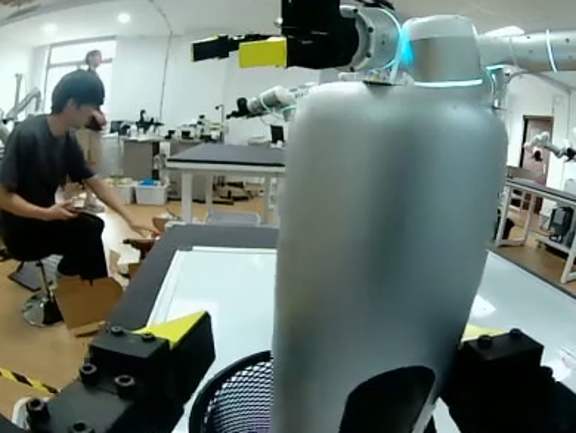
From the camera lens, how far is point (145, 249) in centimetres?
148.9

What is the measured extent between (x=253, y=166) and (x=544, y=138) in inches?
128.27

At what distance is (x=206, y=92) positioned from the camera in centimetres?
461.4

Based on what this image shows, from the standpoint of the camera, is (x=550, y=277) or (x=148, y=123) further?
(x=148, y=123)

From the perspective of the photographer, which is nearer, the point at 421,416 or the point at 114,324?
the point at 421,416

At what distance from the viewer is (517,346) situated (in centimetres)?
6.5

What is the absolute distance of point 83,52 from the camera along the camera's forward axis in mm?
4139

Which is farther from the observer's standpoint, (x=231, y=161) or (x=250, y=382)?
(x=231, y=161)

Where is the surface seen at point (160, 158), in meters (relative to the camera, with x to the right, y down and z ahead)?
(-1.605, -0.701, 3.629)

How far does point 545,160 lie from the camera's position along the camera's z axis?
4.50m

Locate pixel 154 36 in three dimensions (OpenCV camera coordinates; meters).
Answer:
(-2.318, -2.955, 4.252)

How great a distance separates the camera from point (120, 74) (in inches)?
171.73

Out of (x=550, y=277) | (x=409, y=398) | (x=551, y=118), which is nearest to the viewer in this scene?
(x=409, y=398)

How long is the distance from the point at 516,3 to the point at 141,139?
448.4 cm

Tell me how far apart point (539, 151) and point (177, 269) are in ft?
11.85

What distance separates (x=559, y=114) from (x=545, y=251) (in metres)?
3.53

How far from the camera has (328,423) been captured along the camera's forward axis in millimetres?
65

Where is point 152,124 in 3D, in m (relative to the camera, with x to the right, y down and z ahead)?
(-1.978, -1.295, 4.089)

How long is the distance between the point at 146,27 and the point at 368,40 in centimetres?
507.3

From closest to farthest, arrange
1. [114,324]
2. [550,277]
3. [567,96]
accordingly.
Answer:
1. [114,324]
2. [550,277]
3. [567,96]

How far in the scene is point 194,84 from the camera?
4.56 meters

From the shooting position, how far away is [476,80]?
331 mm

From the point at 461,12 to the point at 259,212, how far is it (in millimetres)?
3388
